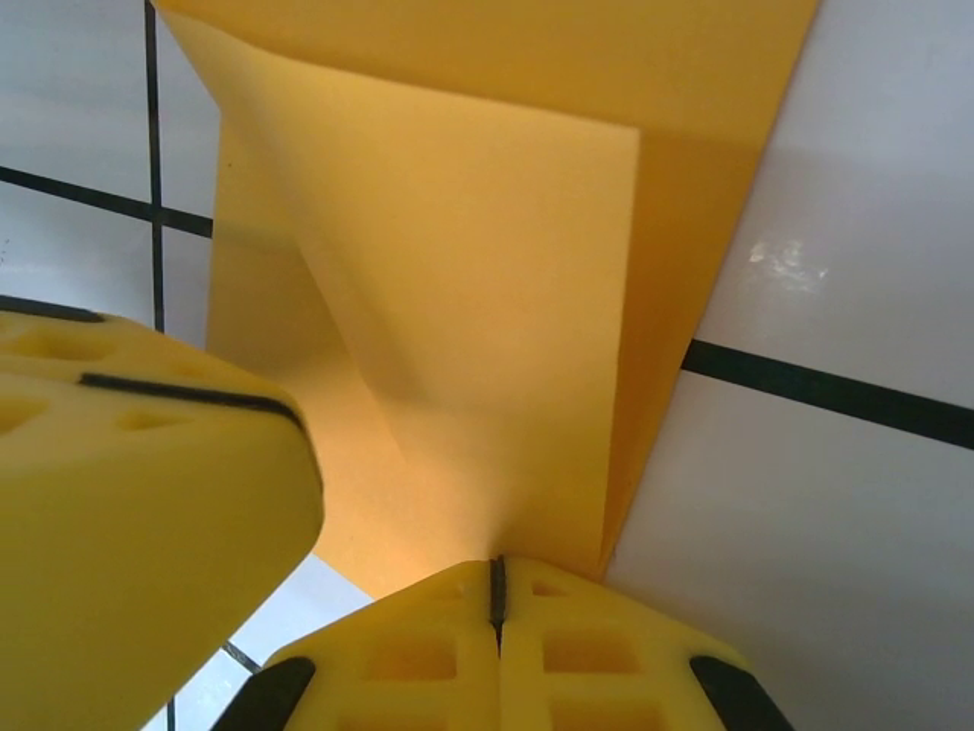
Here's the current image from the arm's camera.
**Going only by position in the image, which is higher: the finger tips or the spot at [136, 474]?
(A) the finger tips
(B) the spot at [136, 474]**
(B)

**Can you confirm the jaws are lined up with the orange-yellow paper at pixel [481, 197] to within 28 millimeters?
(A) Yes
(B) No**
(B)

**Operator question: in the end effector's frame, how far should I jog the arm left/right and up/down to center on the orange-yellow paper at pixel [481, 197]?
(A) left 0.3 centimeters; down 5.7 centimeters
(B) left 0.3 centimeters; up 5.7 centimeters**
(B)

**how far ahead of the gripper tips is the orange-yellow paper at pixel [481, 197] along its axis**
1.5 centimeters.

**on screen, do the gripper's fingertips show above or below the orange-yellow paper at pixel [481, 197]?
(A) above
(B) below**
(B)

